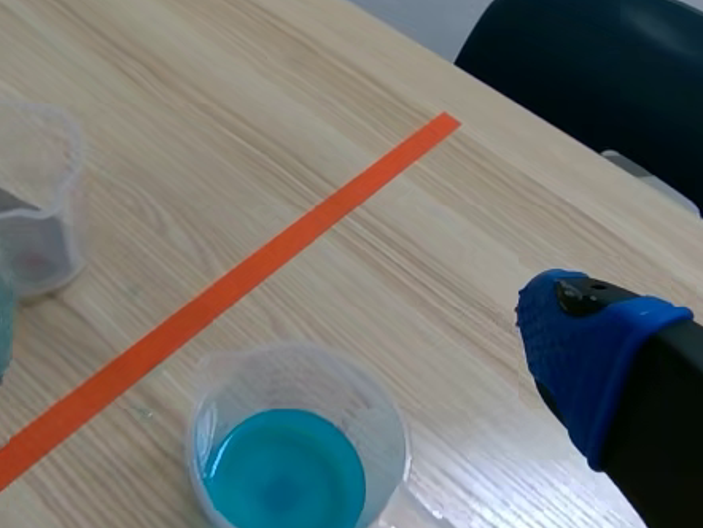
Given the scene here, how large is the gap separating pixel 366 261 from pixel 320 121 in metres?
0.141

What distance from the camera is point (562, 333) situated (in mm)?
99

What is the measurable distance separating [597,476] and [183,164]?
341 millimetres

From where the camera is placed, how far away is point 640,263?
0.472m

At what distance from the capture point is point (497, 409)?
378 mm

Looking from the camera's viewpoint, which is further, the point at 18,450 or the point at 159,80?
the point at 159,80

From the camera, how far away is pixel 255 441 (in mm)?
315

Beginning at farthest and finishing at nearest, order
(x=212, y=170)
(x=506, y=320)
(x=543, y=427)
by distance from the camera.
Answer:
(x=212, y=170)
(x=506, y=320)
(x=543, y=427)

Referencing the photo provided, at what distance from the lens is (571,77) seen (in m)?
0.594

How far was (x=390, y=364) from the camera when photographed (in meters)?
0.383

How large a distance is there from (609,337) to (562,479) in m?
0.305

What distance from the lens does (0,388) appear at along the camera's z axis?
33.0 cm

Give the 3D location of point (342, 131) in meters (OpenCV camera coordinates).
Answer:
(-0.007, -0.106, 0.502)

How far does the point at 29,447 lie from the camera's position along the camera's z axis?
31.3 centimetres

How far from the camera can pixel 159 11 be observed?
0.553 metres

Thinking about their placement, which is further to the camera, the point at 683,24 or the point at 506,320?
the point at 683,24

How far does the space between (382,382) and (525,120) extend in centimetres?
29.5

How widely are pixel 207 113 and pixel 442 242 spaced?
0.685 feet

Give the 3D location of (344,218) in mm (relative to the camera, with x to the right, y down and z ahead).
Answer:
(-6, -32, 447)

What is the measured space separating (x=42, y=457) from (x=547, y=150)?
1.438 feet

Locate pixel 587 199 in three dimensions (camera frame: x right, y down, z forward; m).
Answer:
(0.187, -0.051, 0.503)

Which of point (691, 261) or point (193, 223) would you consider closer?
point (193, 223)

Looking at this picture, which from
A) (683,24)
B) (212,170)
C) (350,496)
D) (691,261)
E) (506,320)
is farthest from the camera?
(683,24)
